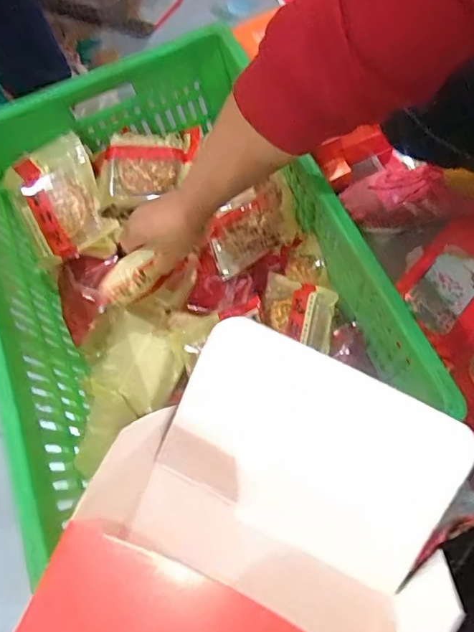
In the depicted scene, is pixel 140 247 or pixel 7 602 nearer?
pixel 140 247

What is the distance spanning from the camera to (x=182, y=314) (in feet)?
1.976

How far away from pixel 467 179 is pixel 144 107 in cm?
40.9

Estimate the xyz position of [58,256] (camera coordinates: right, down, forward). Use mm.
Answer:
(-203, -80, 591)

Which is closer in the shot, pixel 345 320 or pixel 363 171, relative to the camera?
pixel 345 320

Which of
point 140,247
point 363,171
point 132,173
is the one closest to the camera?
point 140,247

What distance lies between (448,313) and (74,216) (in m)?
0.451

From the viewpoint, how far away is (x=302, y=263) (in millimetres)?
570

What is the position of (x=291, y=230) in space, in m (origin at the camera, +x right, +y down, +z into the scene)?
(0.069, -0.113, 0.589)

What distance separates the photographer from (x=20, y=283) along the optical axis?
0.538 metres

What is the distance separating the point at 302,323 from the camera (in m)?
0.554

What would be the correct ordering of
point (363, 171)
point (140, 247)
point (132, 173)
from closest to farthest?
1. point (140, 247)
2. point (132, 173)
3. point (363, 171)

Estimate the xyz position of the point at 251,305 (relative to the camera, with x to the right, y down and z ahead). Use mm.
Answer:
(20, -22, 575)

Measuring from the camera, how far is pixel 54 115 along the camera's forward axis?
0.536 m

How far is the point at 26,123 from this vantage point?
20.87 inches

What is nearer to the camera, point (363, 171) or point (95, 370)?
point (95, 370)

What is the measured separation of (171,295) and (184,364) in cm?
9.7

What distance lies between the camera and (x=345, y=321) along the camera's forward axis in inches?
22.82

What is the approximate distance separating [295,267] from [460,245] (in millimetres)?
216

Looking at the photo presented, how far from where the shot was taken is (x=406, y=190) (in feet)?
2.019

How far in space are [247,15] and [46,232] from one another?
626 mm

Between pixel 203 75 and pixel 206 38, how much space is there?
0.179ft

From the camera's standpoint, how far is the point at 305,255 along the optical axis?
1.881 ft
